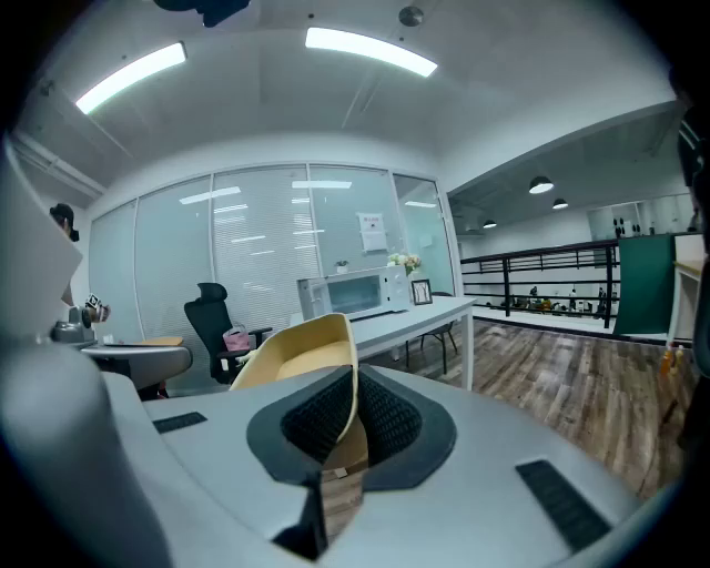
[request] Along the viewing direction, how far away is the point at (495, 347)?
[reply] 1.44 metres
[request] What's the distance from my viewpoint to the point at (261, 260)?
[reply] 1.52 metres
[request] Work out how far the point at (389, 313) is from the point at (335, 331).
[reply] 0.75 metres
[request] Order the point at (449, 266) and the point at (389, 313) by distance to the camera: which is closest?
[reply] The point at (389, 313)
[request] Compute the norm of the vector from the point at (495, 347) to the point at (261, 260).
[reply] 2.61 metres
